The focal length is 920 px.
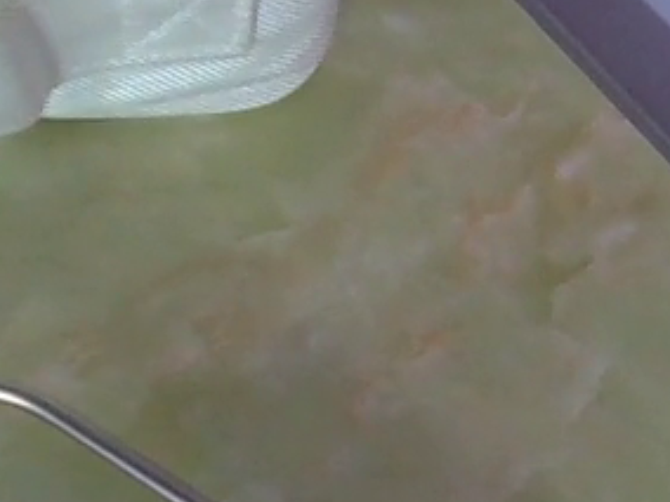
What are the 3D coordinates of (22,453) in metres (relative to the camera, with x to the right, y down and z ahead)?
(-0.067, 0.043, 0.200)

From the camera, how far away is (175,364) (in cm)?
21.7

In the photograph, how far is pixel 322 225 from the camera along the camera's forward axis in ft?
0.801

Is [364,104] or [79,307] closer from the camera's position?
[79,307]

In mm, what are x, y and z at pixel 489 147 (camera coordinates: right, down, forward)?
(46, -31, 268)

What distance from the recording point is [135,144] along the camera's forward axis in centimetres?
24.8

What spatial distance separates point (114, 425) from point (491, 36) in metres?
0.170

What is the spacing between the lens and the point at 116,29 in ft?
0.694

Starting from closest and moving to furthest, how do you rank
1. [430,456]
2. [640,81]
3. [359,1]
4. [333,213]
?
[430,456] < [333,213] < [359,1] < [640,81]

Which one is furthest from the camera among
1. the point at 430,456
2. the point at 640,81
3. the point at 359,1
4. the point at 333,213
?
the point at 640,81

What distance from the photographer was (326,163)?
25.5 cm

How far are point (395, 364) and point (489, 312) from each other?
30mm

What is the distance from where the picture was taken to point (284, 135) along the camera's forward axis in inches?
10.17

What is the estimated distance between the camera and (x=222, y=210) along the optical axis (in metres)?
0.242

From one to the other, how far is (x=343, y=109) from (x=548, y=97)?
2.62 inches

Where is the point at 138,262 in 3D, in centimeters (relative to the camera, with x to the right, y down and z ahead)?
(-4.8, 0.3, 23.0)

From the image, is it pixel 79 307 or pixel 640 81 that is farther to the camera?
pixel 640 81

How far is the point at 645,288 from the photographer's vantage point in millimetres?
250

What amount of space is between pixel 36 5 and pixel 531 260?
5.50 inches

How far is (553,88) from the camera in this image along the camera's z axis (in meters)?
0.286

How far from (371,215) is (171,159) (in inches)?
2.20

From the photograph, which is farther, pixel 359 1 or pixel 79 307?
pixel 359 1

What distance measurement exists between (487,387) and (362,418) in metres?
0.033
